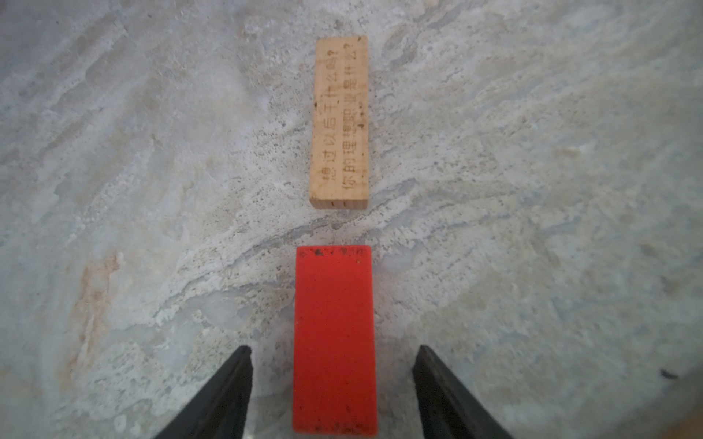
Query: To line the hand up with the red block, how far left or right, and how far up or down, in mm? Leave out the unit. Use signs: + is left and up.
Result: [+1, +8]
